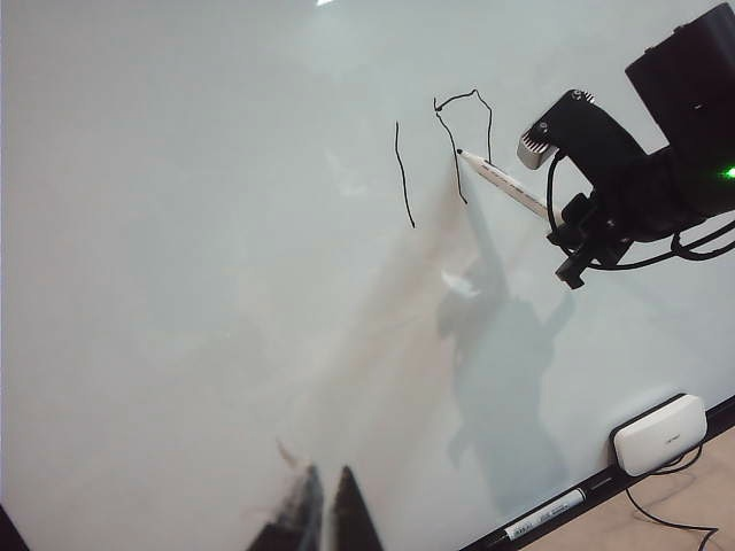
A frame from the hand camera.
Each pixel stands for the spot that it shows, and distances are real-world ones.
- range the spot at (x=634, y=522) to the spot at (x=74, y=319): 56 inches
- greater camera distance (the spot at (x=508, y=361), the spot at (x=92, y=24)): The spot at (x=508, y=361)
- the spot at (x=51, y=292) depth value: 17 inches
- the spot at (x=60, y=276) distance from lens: 17 inches
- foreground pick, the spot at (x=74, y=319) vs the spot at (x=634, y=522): The spot at (x=74, y=319)
